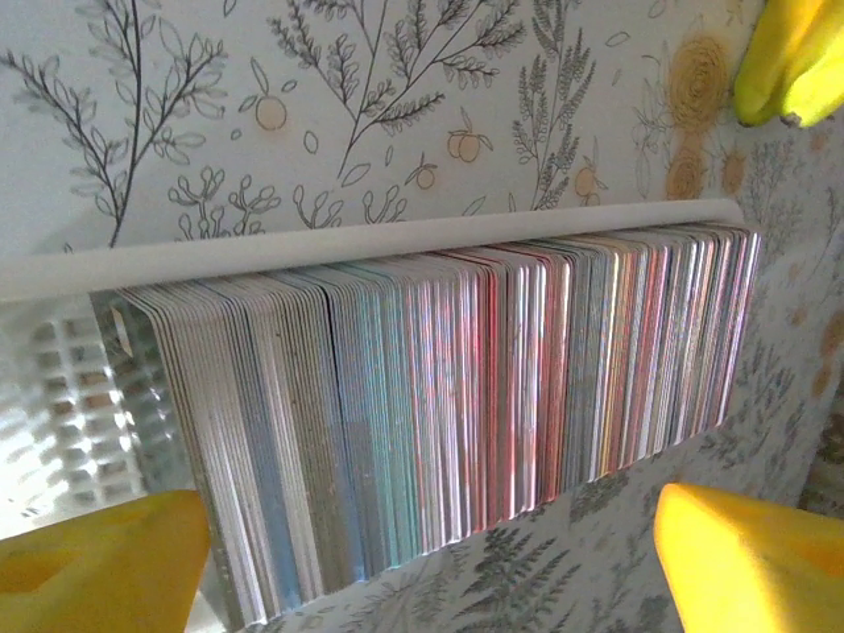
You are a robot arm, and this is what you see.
Q: Under 0.2 m from my fingertips to the fern-printed table cover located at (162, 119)?
A: Yes
